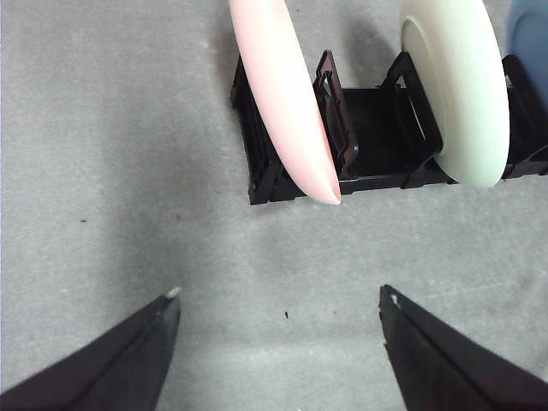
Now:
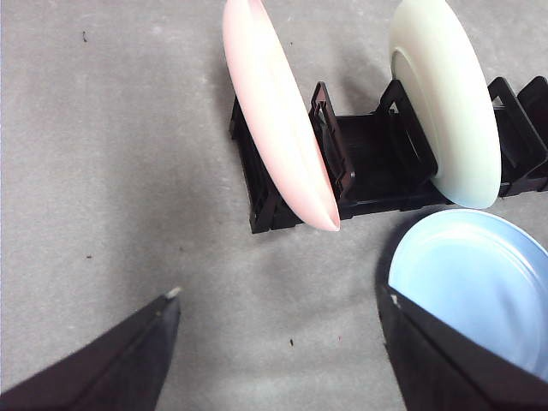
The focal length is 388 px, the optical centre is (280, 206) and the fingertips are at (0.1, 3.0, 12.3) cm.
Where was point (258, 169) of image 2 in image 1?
[259, 138]
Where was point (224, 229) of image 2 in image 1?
[222, 199]
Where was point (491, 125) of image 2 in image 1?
[502, 102]
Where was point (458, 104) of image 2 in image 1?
[470, 77]
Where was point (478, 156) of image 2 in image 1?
[485, 134]
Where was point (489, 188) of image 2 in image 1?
[494, 167]
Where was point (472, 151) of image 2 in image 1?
[480, 127]
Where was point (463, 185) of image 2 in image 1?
[467, 164]
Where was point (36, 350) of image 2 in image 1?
[28, 312]
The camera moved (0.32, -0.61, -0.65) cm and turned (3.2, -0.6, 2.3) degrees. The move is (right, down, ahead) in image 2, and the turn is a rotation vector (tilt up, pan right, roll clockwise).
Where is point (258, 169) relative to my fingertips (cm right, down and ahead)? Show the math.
Same point in image 1: (259, 138)
Lens distortion: small
Corrected for the turn = (259, 138) rotated by (-3.2, 0.6, -2.3) degrees = (261, 161)
Shift in y = 161 - 169 = -8 px, too small to triangulate
Depth: about 32.7 cm
Right of the camera = (x - centre x) * depth / focal length = (258 - 280) * 32.7 / 388 = -1.9 cm
Down from the camera = (y - centre y) * depth / focal length = (169 - 206) * 32.7 / 388 = -3.1 cm
From the fingertips = (right, down, depth) - fingertips = (-1.9, -3.1, 32.7) - (0.1, 3.0, 12.3) = (-2.0, -6.1, 20.4) cm
Between the fingers? no
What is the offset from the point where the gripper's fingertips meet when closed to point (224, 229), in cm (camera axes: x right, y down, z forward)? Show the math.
Same point in image 1: (222, 199)
Lens distortion: small
Corrected for the turn = (222, 199) rotated by (-3.2, 0.6, -2.3) degrees = (226, 223)
Shift in y = 223 - 229 = -6 px, too small to triangulate
Depth: about 36.1 cm
Right of the camera = (x - centre x) * depth / focal length = (224 - 280) * 36.1 / 388 = -5.2 cm
Down from the camera = (y - centre y) * depth / focal length = (229 - 206) * 36.1 / 388 = 2.1 cm
From the fingertips = (right, down, depth) - fingertips = (-5.2, 2.1, 36.1) - (0.1, 3.0, 12.3) = (-5.3, -0.9, 23.8) cm
Between the fingers? no
